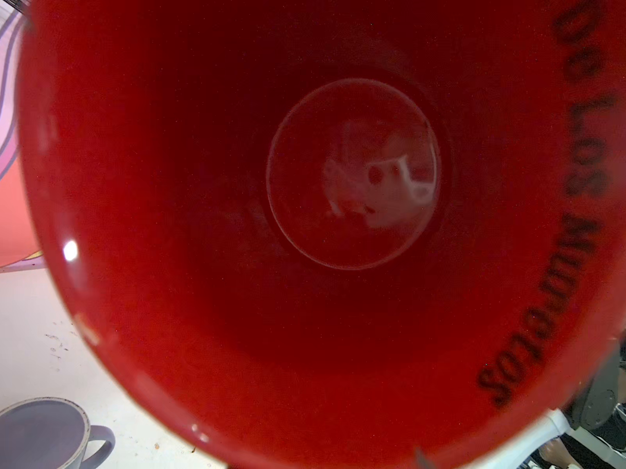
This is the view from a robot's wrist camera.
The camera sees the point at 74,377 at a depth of 15 in.
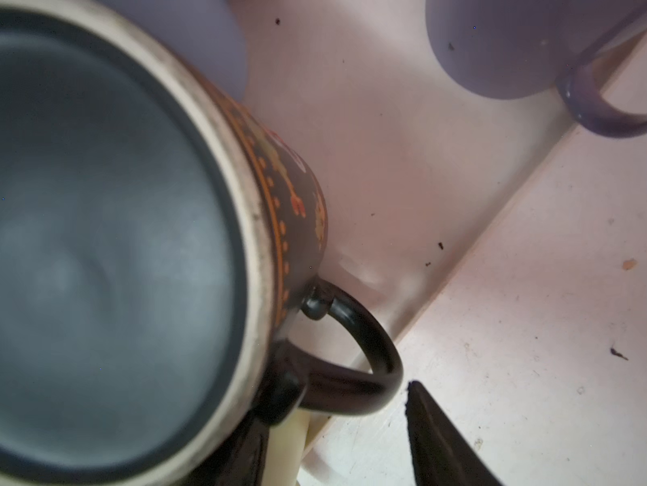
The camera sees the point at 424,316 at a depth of 6 in.
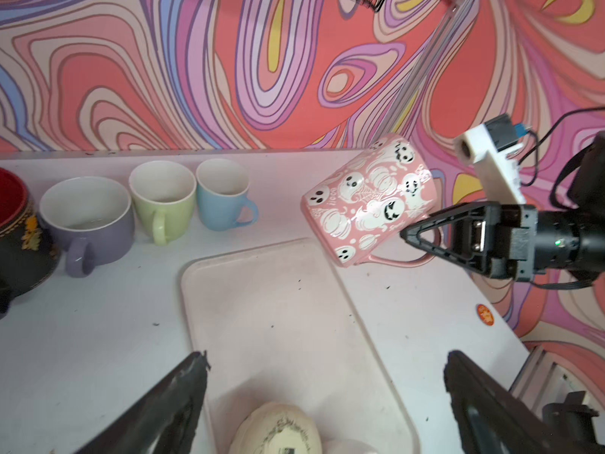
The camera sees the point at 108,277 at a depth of 15 in.
